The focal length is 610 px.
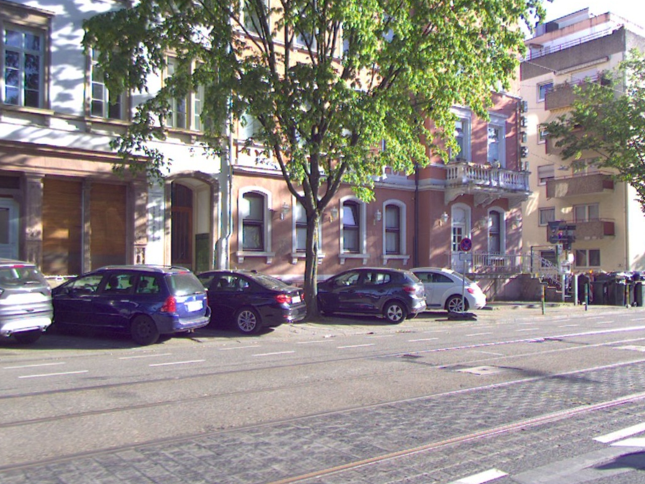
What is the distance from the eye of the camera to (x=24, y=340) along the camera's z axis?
11895 mm

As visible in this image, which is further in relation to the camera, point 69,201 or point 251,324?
point 69,201

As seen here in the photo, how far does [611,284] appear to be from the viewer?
27.3 meters

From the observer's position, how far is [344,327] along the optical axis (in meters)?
15.4

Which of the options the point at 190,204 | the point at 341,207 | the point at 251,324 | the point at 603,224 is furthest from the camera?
the point at 603,224

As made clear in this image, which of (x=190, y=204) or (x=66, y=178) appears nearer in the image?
(x=66, y=178)

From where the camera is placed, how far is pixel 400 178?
26.0 metres

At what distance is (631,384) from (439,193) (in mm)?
19529

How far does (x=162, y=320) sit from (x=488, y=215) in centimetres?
2031

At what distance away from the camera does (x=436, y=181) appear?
1039 inches

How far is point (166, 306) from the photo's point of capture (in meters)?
12.5

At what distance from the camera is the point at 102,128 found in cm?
1841

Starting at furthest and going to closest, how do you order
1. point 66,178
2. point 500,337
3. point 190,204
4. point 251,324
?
1. point 190,204
2. point 66,178
3. point 251,324
4. point 500,337

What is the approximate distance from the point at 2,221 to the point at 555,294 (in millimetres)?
21564

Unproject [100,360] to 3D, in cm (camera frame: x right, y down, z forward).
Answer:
(-370, 188, 999)

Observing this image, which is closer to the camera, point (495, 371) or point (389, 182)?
point (495, 371)

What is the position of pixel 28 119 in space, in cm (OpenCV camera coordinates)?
(-840, -334, 1711)

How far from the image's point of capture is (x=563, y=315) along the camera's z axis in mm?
18637

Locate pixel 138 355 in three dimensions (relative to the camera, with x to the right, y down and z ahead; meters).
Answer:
(-3.22, 1.91, 10.53)

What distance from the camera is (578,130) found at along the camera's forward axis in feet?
127

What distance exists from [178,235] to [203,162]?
2.83 metres

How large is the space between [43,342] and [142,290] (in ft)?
7.03

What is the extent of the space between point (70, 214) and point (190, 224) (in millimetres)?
4688
